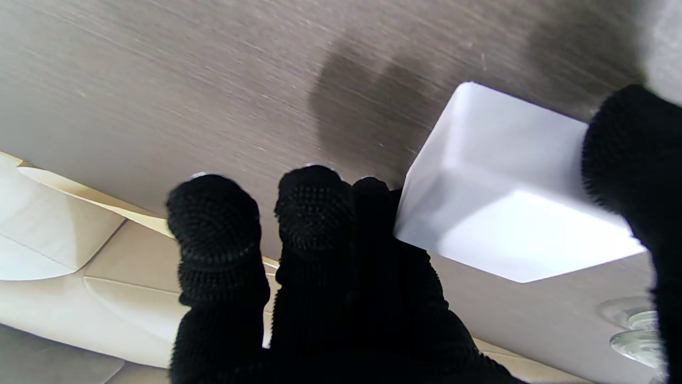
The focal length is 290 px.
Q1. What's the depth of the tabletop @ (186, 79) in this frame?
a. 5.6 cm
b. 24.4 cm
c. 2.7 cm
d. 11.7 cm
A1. d. 11.7 cm

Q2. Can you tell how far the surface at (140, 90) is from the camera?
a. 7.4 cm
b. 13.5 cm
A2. b. 13.5 cm

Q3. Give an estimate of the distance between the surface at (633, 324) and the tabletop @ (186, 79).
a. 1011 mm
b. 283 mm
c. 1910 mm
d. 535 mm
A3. b. 283 mm

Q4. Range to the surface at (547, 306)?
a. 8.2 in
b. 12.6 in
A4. a. 8.2 in

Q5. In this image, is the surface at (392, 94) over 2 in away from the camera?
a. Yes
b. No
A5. a. Yes

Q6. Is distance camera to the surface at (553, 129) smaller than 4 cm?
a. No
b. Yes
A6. a. No

